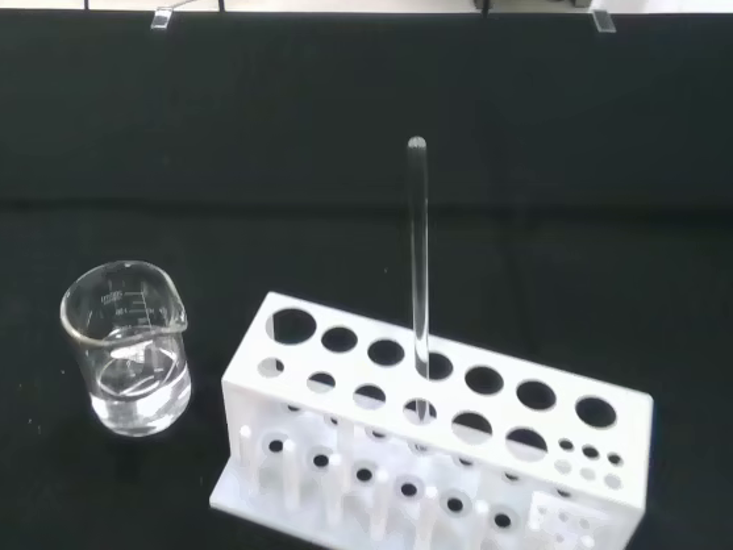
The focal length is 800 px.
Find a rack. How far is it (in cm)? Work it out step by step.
Location: (432, 440)
Edge pixels: (225, 399), (642, 512)
Apparent span = √((642 − 225)² + (512 − 399)²) = 432 px
Real span ≈ 22.5 cm
Depth = focal length × real span ÷ apparent span = 800 × 22.5 ÷ 432 = 41.7 cm
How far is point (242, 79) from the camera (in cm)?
83.1
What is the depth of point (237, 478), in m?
0.50
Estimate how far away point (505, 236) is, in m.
0.66
